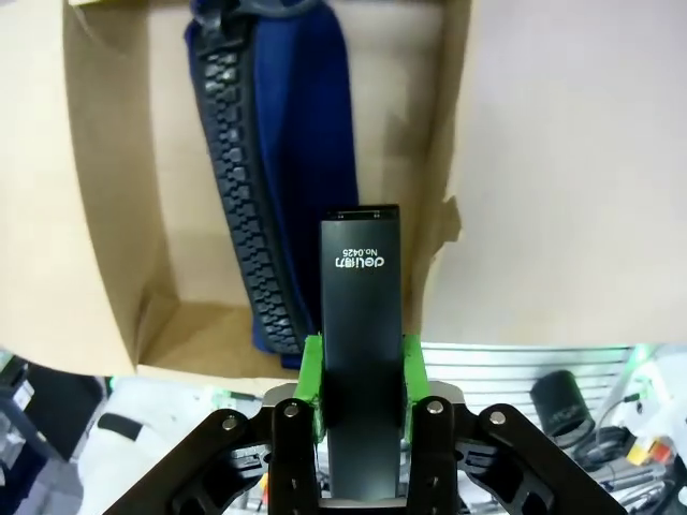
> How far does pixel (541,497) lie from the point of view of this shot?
About 0.077 m.
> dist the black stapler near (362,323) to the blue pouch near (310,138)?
It's about 0.095 m.
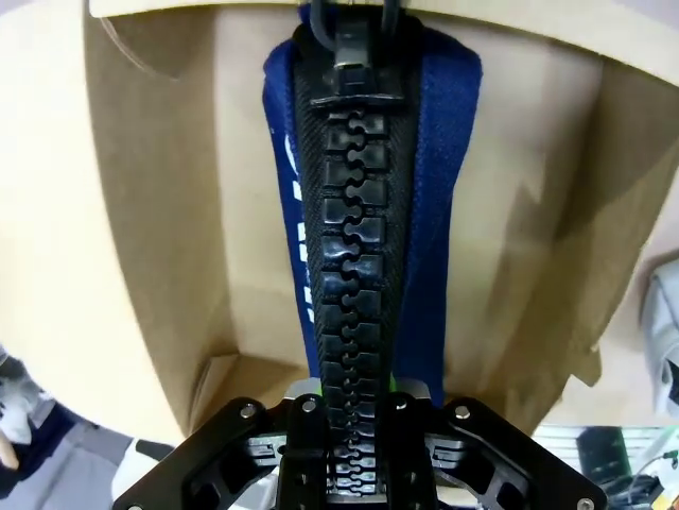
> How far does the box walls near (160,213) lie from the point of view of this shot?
About 0.155 m.
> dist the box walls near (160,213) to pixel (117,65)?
It's about 0.068 m.
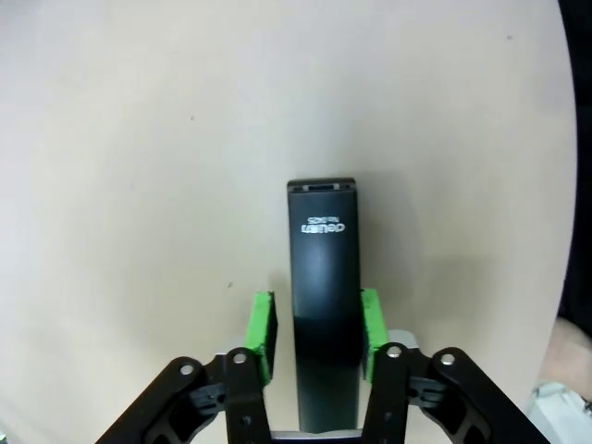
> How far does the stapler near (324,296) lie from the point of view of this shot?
About 0.135 m.
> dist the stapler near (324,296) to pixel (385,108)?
It's about 0.091 m.
